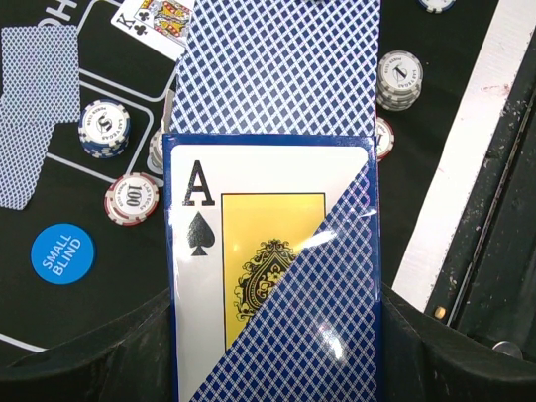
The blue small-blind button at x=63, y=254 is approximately fifty-two millimetres in width.
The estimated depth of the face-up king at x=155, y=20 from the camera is three hundred forty-two millimetres.
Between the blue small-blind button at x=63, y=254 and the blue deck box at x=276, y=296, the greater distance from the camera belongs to the blue small-blind button.
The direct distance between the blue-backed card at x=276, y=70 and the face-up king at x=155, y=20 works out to two hundred eighty-nine millimetres.
